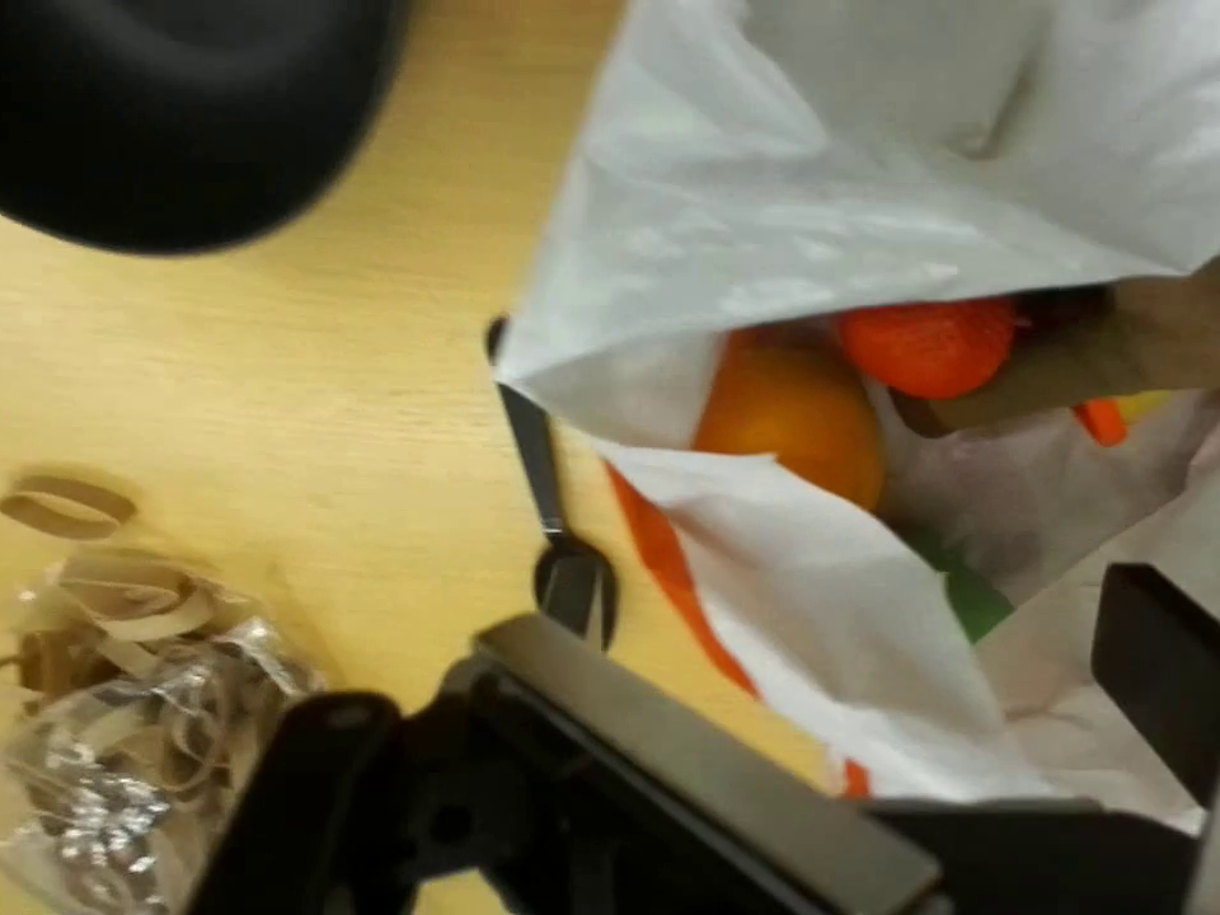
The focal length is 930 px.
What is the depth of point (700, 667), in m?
0.434
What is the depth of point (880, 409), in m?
0.332
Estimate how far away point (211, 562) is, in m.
0.433
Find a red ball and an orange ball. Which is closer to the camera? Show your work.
Red ball: at (925, 345), depth ≈ 24.4 cm
Orange ball: at (799, 413), depth ≈ 27.7 cm
Depths: 24.4 < 27.7
Answer: red ball
